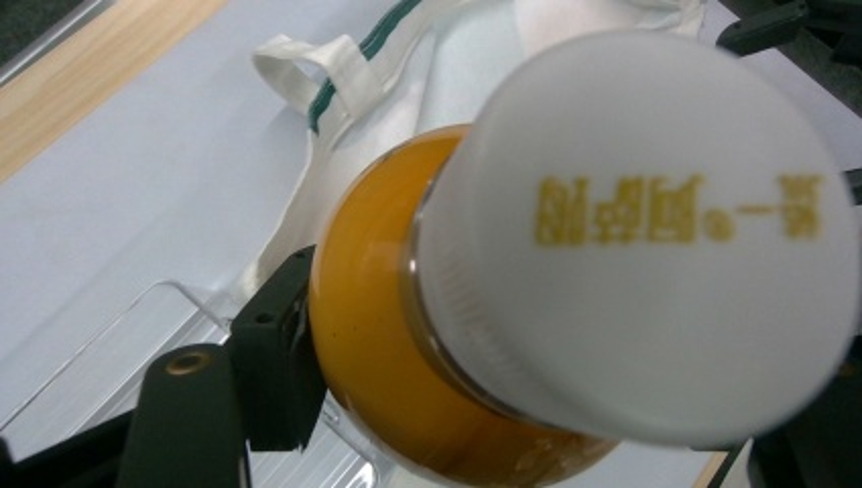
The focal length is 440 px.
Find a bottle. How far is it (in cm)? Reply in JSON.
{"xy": [590, 293], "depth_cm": 4.4}
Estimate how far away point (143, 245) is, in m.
0.302
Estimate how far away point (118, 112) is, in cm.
31.6
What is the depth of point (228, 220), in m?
0.312
